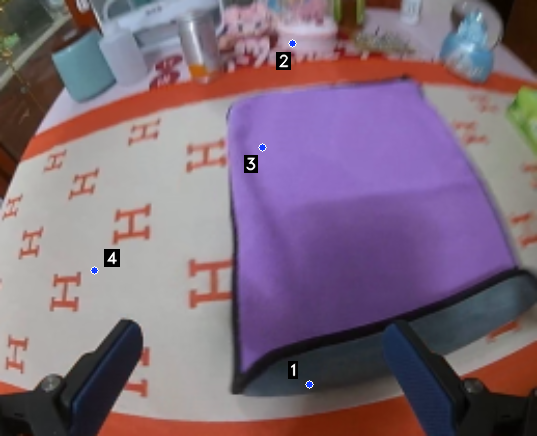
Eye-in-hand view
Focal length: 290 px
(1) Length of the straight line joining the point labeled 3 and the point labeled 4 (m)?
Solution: 0.222 meters
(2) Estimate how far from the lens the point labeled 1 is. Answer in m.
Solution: 0.171 meters
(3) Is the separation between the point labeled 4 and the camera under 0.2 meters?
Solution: no
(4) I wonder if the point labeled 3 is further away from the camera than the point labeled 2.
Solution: no
